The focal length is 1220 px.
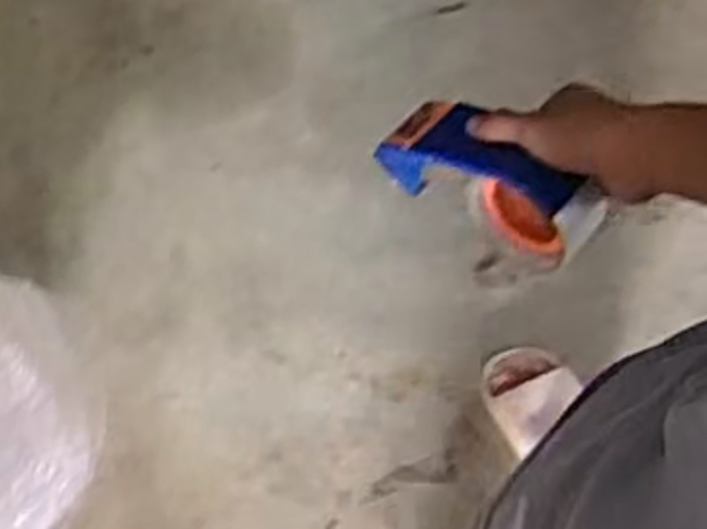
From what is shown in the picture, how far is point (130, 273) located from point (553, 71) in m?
0.608

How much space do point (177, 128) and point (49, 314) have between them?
1.566 ft

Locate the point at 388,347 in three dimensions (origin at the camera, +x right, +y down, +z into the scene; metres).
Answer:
(0.044, 0.103, 1.518)

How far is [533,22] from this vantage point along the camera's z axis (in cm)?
158.9

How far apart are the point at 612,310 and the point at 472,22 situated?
0.417m

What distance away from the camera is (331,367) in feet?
4.961

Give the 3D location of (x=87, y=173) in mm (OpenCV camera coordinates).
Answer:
(-334, -114, 1538)

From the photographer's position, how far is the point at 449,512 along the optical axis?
144.8 centimetres

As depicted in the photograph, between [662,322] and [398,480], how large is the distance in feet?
1.252

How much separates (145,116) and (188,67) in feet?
0.292

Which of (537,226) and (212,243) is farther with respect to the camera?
(212,243)

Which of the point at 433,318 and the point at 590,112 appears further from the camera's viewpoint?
the point at 433,318

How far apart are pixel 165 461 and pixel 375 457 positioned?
0.254 m

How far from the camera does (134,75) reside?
1.586 m

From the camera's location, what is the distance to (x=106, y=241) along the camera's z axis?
59.48 inches

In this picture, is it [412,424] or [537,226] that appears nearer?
[537,226]

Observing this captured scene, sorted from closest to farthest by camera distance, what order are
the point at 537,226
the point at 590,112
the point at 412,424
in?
the point at 590,112 < the point at 537,226 < the point at 412,424

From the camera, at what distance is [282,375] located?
1505 mm

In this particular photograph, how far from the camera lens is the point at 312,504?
1439 millimetres

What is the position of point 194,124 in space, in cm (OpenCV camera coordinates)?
(-20.4, -18.0, 157.2)

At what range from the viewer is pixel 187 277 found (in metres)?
1.515

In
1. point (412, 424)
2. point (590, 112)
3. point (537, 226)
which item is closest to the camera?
point (590, 112)

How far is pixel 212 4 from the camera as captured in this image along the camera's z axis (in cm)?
162.2
